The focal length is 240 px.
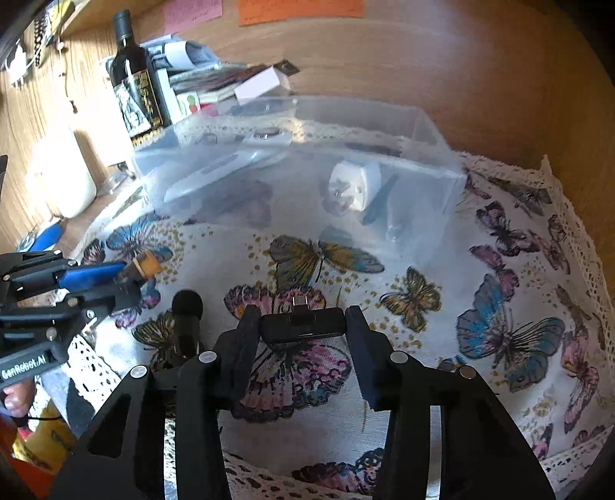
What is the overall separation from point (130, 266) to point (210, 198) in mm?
80

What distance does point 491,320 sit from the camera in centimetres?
11.7

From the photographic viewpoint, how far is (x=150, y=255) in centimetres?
14.0

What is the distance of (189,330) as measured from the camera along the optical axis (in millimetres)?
113

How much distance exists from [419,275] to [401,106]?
0.18 metres

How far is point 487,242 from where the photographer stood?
162mm

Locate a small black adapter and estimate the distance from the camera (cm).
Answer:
(302, 329), 11.5 cm

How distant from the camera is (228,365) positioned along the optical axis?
73 mm

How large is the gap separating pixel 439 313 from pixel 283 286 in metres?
0.10

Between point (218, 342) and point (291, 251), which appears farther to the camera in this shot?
point (291, 251)

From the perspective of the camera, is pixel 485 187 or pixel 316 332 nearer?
pixel 316 332

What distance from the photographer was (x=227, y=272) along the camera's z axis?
0.16 meters

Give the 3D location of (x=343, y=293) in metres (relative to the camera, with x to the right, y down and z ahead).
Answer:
(0.025, 0.023, 0.141)

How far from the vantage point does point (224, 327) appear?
131mm

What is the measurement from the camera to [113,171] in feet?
1.14

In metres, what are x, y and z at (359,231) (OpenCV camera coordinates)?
(0.038, -0.016, 0.154)

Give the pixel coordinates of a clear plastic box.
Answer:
[300,169]

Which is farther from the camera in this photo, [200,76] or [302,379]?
[200,76]

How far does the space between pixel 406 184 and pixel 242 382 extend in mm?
120
